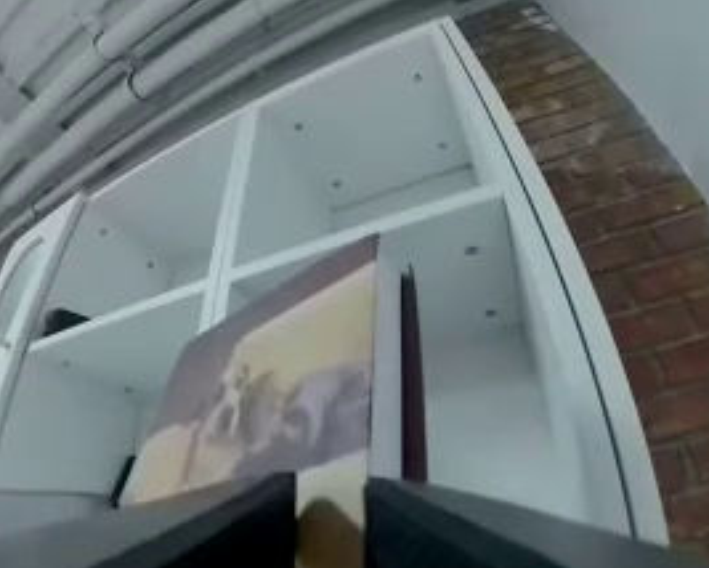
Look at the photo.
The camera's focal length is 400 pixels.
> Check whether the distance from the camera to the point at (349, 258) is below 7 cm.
No
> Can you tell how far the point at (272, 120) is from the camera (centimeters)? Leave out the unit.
55.6
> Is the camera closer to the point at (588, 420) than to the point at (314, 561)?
No
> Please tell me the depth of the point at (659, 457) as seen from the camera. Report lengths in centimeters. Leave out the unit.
38.1
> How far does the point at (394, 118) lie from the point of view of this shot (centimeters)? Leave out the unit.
56.1
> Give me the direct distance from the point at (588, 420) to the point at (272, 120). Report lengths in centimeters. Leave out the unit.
53.6
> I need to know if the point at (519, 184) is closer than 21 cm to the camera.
No
